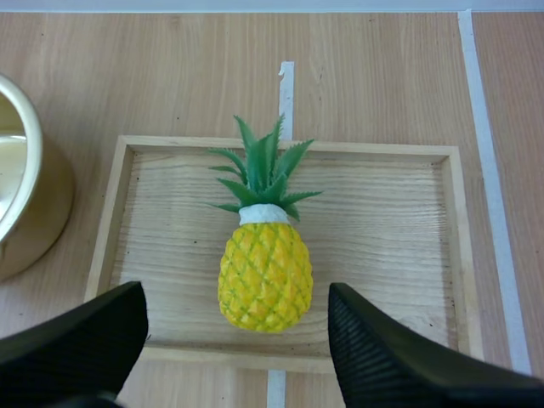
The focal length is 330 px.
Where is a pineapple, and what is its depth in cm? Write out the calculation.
Location: (265, 276)
Edge pixels: (263, 138), (273, 331)
Size in pixels = √((273 − 263)² + (331 − 138)²) = 193 px
Real size ≈ 11.2 cm
Distance from the camera = focal length × real size / size in pixels = 330 × 11.2 / 193 = 19.2 cm
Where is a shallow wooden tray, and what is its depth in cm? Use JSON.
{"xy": [384, 231], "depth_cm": 24.3}
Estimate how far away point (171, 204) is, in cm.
25.6
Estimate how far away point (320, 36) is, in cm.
30.5
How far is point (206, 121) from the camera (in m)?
0.285
